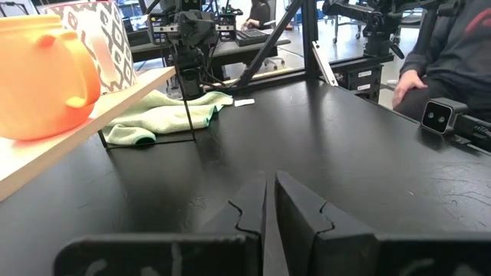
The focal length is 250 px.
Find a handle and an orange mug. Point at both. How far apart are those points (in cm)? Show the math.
Handle: pixel (64, 34), depth ≈ 18.0 cm
Orange mug: pixel (50, 84), depth ≈ 19.3 cm
Offset across the image ≈ 3.9 cm
Depth offset = 19.3 - 18.0 = 1.3 cm
Straight-line distance = sqrt(offset across the image^2 + depth offset^2) = sqrt(3.9^2 + 1.3^2) = 4.1 cm
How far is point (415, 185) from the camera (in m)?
0.296
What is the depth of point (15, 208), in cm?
39.1
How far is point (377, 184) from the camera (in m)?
0.309
